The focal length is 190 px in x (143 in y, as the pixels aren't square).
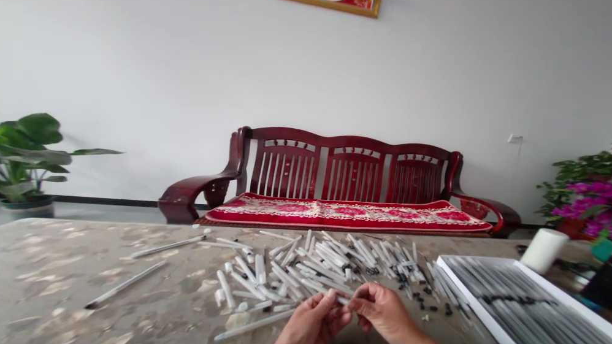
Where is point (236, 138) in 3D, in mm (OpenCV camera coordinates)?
(-424, -282, 1415)

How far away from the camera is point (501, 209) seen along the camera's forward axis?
2.840ft

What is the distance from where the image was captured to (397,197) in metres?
1.404

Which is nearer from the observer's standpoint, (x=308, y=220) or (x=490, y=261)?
(x=490, y=261)

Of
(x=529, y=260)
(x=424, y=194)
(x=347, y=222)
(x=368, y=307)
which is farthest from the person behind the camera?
(x=424, y=194)

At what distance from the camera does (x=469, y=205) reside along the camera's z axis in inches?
44.57

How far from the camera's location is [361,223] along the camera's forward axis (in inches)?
37.52

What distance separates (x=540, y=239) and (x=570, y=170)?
71.14 inches

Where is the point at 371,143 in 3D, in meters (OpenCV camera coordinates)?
(0.493, -0.291, 1.394)

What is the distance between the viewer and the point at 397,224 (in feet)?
3.074

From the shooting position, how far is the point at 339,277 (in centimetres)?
43.3

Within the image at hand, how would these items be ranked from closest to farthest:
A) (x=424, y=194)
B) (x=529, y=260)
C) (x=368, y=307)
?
(x=368, y=307) → (x=529, y=260) → (x=424, y=194)

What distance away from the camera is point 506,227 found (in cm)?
85.8

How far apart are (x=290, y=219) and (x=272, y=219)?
0.272ft

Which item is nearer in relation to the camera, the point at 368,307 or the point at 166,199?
the point at 368,307

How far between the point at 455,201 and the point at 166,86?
8.294 ft

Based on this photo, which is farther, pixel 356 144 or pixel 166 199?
pixel 356 144

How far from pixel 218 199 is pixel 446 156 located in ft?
5.518

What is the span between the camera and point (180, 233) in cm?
66.6

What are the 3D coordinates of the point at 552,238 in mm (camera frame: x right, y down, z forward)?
(688, 249, 385)

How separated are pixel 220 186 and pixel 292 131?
66.0 cm

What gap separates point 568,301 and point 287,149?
1.508 meters

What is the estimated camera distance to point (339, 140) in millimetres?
1414
